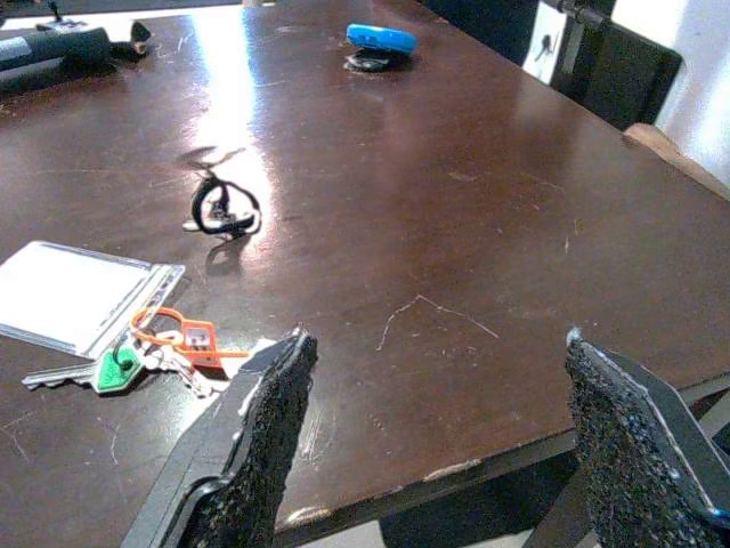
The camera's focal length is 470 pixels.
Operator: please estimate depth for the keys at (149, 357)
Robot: 20.5cm
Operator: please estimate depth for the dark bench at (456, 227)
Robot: 28.4cm
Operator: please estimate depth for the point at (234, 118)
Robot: 40.2cm
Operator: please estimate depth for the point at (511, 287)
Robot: 24.8cm
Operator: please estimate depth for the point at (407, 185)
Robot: 32.1cm
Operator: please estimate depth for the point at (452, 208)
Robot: 29.8cm
